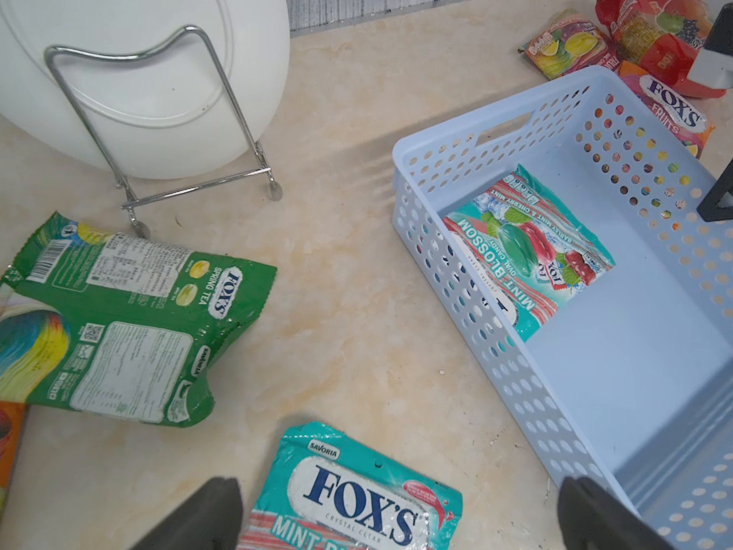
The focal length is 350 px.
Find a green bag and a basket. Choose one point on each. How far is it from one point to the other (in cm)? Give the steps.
Green bag: at (106, 319), depth ≈ 24.5 cm
Basket: at (689, 389), depth ≈ 31.0 cm
Offset in the image plane ≈ 47.2 cm
Depth offset = 31.0 − 24.5 = 6.5 cm
Total distance = √(offset in the image plane² + depth offset²) = √(47.2² + 6.5²) = 47.6 cm
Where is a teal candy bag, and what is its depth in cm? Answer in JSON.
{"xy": [352, 518], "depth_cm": 22.8}
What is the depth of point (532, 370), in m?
0.222
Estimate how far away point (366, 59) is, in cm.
40.3
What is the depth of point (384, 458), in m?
0.256
